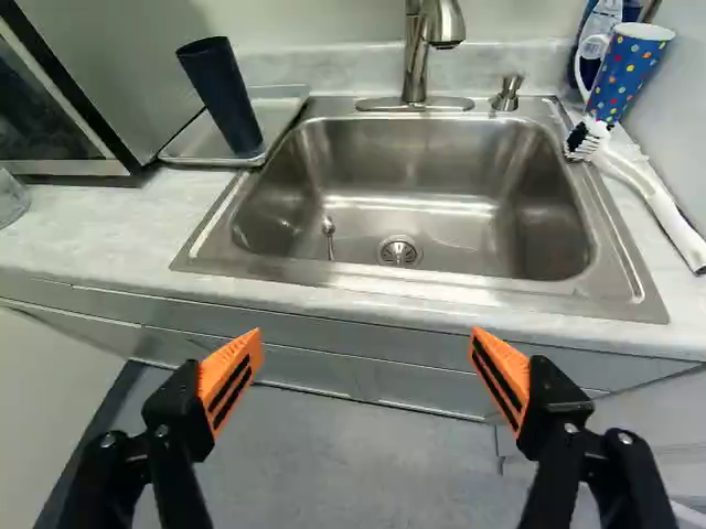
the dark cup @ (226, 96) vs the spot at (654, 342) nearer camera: The spot at (654, 342).
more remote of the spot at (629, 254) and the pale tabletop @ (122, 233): The pale tabletop @ (122, 233).
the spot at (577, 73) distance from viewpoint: 49.2cm.
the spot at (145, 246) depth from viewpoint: 41.1cm.
